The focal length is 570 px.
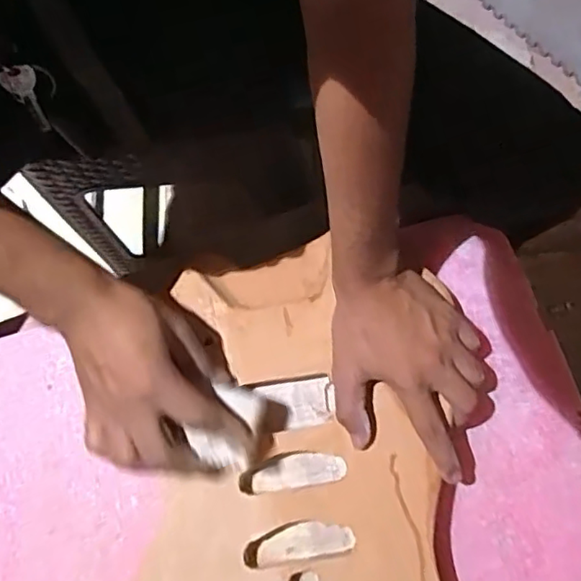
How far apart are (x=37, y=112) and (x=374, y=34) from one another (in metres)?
0.290

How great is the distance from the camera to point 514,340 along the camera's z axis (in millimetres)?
519

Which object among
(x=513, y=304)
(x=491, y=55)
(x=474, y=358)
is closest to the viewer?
(x=491, y=55)

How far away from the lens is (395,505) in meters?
0.469

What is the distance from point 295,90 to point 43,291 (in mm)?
258

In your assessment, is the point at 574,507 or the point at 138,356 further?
the point at 574,507

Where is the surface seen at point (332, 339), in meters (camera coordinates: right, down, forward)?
(0.037, 0.035, 0.477)

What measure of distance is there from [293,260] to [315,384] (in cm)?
11.0

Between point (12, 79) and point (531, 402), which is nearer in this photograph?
point (12, 79)

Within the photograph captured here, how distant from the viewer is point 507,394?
0.513 metres

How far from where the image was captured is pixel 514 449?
505mm

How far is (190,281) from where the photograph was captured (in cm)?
52.1

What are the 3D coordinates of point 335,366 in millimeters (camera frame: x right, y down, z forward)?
(38, 55, 474)

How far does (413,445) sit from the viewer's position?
0.470m

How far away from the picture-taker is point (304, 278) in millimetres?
530

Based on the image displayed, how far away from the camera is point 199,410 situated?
432 millimetres

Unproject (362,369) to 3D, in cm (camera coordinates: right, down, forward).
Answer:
(5.9, 5.7, 46.3)

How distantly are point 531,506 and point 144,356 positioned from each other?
0.332 meters

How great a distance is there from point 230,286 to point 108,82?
20.5 centimetres

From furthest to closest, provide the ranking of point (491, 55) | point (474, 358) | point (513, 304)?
point (513, 304) > point (474, 358) > point (491, 55)

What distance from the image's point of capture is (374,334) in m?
0.459

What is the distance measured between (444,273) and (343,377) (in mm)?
154

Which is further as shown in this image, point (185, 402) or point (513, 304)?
point (513, 304)
